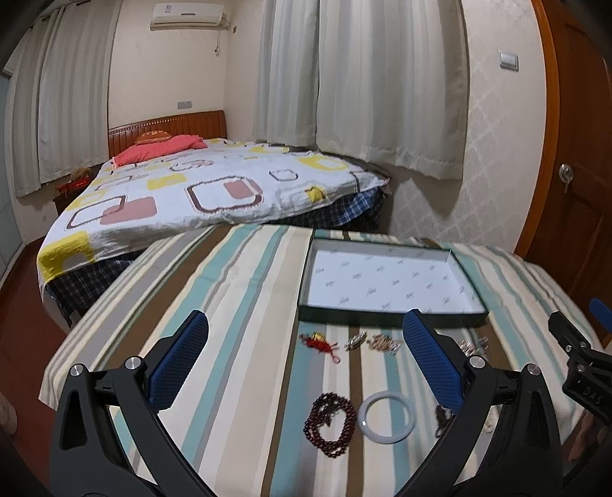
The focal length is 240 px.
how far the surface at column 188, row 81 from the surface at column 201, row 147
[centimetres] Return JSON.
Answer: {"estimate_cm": 102.7}
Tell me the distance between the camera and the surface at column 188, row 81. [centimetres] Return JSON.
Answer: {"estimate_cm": 190.7}
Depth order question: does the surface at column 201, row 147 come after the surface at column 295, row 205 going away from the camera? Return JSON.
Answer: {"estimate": true}
